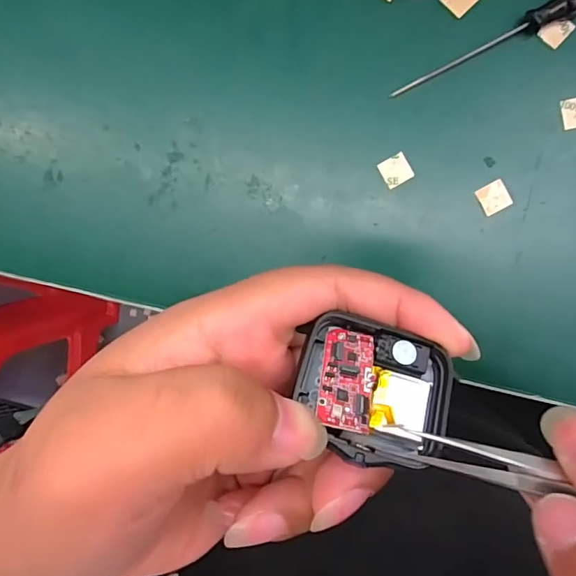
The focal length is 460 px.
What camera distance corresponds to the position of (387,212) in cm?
25.3

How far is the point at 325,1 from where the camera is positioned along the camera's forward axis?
24.6 cm

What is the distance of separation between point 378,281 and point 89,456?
8.5cm

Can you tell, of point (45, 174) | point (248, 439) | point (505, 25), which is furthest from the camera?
point (45, 174)

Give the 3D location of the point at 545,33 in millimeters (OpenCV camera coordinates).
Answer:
(134, -132, 231)

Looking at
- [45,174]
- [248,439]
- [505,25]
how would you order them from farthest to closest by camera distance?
1. [45,174]
2. [505,25]
3. [248,439]

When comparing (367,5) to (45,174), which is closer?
(367,5)

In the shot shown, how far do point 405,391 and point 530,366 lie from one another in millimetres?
157

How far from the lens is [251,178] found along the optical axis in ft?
0.858

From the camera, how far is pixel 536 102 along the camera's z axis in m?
0.235

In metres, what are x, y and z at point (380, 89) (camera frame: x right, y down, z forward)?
(0.051, -0.109, 0.247)

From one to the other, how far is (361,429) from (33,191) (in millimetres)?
253

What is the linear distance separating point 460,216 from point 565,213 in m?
0.054

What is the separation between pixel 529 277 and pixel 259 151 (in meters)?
0.164

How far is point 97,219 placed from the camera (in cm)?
27.8

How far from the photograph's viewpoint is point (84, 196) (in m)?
0.278

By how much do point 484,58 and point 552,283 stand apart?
0.408ft

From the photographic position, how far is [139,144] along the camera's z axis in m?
0.268

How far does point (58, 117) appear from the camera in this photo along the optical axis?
276mm

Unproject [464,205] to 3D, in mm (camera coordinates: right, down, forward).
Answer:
(96, -45, 246)

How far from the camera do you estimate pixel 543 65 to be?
0.232 metres

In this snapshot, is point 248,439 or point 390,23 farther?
point 390,23

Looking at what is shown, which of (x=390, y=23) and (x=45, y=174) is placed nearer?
(x=390, y=23)
